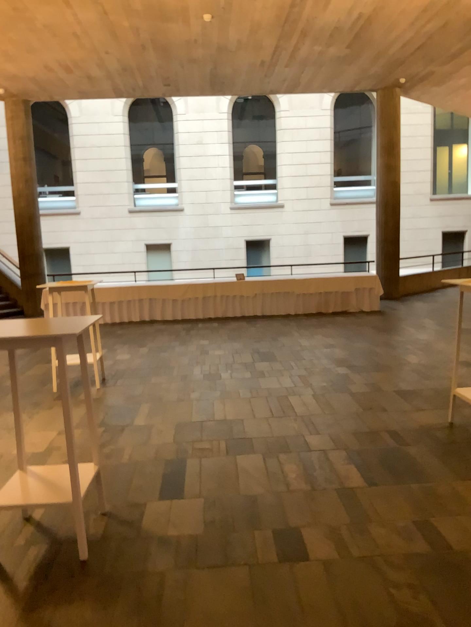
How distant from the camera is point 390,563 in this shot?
2.50 m

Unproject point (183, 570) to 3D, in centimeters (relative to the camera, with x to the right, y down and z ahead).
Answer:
(-24, 127, 252)

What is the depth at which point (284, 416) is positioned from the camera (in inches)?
179

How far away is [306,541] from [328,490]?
58cm

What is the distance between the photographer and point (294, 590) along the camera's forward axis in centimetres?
235

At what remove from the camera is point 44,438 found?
4242mm

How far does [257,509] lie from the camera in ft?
10.0

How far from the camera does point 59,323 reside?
8.97ft

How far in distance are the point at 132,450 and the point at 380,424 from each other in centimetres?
198

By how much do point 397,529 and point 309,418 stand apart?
5.62 ft

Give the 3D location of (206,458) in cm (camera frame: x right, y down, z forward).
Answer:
(-21, 110, 381)

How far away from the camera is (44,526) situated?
2.92 meters

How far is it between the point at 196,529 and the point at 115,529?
451 millimetres

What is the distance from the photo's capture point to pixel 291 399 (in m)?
4.95

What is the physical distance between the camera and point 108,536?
2842 mm

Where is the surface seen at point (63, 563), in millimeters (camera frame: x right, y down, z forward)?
(-855, 1288, 2633)
